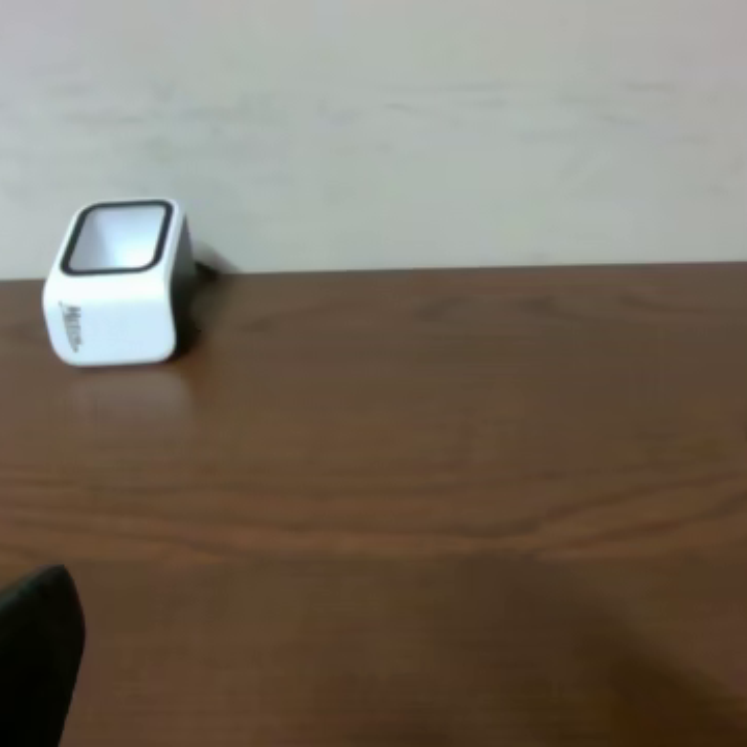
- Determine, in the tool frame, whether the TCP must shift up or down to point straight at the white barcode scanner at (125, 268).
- Down
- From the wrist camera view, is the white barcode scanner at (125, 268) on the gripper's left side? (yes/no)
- Yes
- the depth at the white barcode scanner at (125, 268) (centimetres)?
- 46.6 cm
